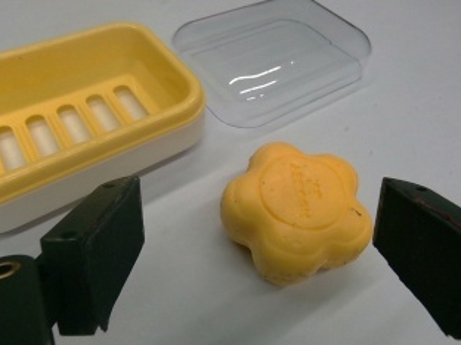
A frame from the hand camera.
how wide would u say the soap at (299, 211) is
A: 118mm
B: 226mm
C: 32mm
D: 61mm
D
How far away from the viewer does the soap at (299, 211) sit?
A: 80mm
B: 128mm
B
